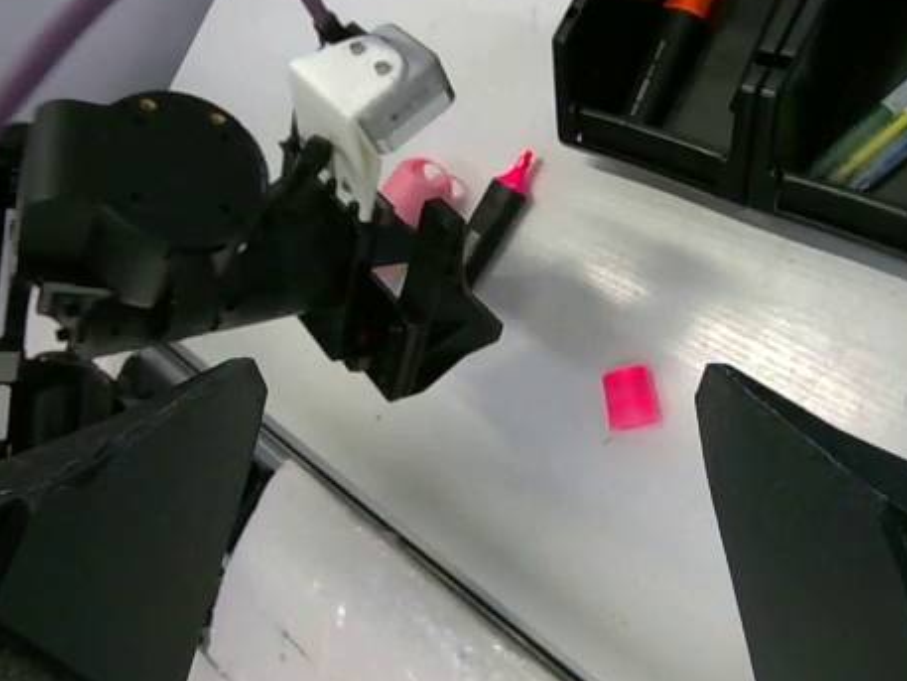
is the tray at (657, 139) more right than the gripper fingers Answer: Yep
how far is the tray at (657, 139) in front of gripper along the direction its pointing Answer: 24 centimetres
